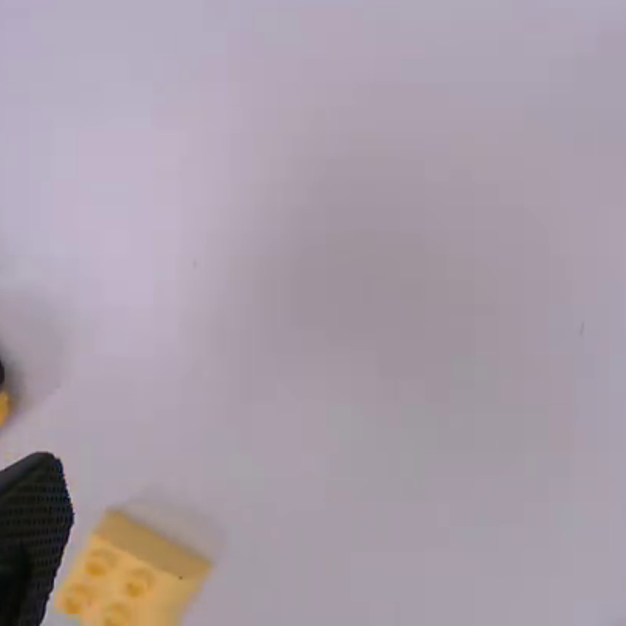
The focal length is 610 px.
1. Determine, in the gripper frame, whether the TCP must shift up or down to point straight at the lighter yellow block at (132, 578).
Down.
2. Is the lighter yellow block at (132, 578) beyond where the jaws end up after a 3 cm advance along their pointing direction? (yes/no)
Yes.
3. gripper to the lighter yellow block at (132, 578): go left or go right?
Left.
